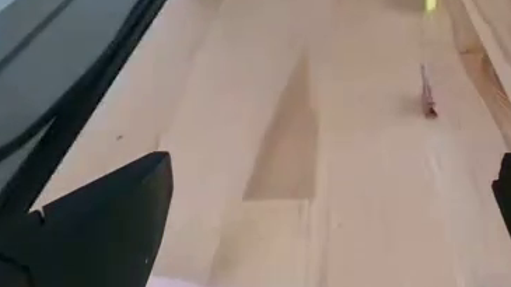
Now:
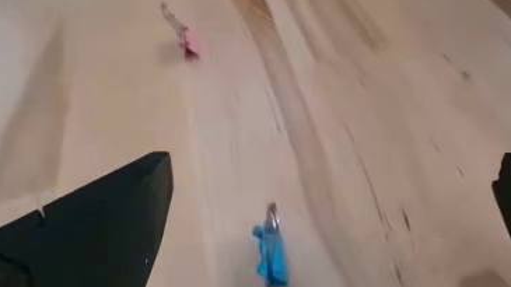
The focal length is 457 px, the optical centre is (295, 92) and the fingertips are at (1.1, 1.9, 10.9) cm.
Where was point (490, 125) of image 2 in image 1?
out of view
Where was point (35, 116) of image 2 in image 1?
[290, 133]
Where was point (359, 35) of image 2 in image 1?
out of view
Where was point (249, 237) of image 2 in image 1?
out of view
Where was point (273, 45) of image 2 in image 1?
out of view
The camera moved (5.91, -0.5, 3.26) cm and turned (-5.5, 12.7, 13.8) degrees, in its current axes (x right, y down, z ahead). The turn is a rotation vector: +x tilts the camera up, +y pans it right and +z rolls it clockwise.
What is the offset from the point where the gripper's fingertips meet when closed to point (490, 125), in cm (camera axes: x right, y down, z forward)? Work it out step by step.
Same point in image 1: out of view, so can't triangulate
Depth by eye ≈ 14.6 cm
Right of the camera = (x − centre x) × depth ÷ focal length = (490 − 295) × 14.6 ÷ 457 = 6.2 cm
Down from the camera = (y − centre y) × depth ÷ focal length = (125 − 92) × 14.6 ÷ 457 = 1.1 cm
Offset = (right, down, depth) − fingertips = (6.2, 1.1, 14.6) − (1.1, 1.9, 10.9) = (5.1, -0.8, 3.7) cm
Between the fingers? no
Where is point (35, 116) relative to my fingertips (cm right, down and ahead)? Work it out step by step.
Same point in image 1: (290, 133)
Lens distortion: small
With the camera's turn undone = (290, 133) rotated by (5.5, -12.7, -13.8) degrees = (193, 102)
Parallax in x = 193 − 35 = 158 px
Pixels from centre = 193 − 295 = -102 px
Depth = (focal length × move right − pixels from centre × move ahead) ÷ parallax = (457 × 5.91 − (-102) × 3.26) ÷ 158 = (2700.87 − (-332.52)) ÷ 158 = 3033.39 ÷ 158 = 19.2 cm
Right of the camera = (x − centre x) × depth ÷ focal length = (35 − 295) × 19.2 ÷ 457 = -10.9 cm
Down from the camera = (y − centre y) × depth ÷ focal length = (116 − 92) × 19.2 ÷ 457 = 1.0 cm
Offset = (right, down, depth) − fingertips = (-10.9, 1.0, 19.2) − (1.1, 1.9, 10.9) = (-12.0, -0.9, 8.3) cm
Between the fingers? no
